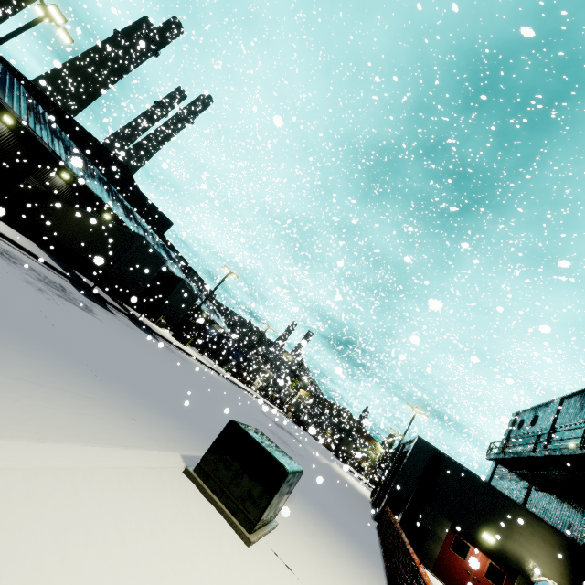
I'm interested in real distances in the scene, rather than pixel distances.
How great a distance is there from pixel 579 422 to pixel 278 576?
82.5 ft

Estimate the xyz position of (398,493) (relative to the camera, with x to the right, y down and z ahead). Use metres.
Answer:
(5.62, 10.67, 15.56)

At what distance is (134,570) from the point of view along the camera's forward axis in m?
2.47

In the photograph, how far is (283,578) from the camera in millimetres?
4016

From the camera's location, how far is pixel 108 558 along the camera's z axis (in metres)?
2.40

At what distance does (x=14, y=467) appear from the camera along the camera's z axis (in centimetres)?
253

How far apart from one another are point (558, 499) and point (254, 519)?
74.7ft

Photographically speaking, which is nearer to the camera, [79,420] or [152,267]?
[79,420]

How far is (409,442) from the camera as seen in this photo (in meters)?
20.2

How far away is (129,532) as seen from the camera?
2.80 metres

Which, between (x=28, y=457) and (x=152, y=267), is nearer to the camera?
(x=28, y=457)

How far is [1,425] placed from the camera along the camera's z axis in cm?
330

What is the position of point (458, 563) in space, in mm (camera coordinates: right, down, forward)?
(7941, 12972, 14000)

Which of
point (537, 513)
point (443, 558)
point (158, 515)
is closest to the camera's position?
point (158, 515)

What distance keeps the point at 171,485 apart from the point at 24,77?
31162 mm

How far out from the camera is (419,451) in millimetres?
16297

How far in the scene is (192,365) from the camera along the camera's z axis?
2369 cm

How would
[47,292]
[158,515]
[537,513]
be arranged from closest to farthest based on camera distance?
[158,515], [47,292], [537,513]

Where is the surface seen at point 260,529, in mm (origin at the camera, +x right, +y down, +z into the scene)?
(-499, 3754, 4629)

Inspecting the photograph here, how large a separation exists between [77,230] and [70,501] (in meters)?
21.3

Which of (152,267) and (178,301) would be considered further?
(178,301)

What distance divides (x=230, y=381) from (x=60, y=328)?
31.3 m

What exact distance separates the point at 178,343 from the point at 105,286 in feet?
37.8
